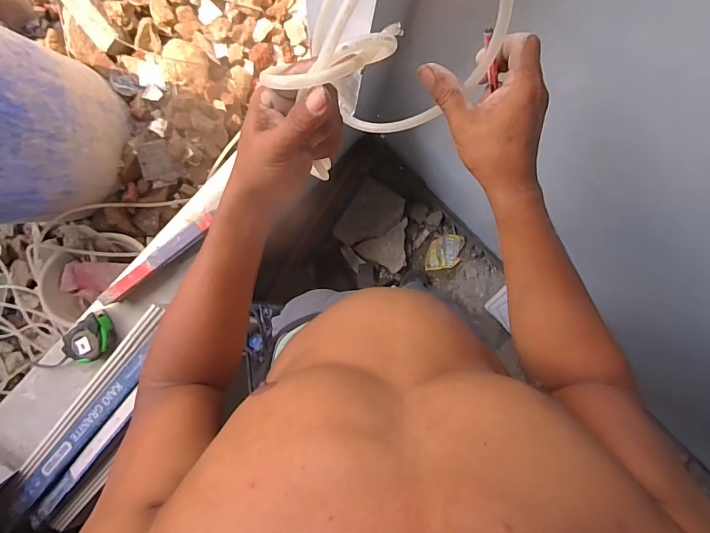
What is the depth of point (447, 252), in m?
1.384
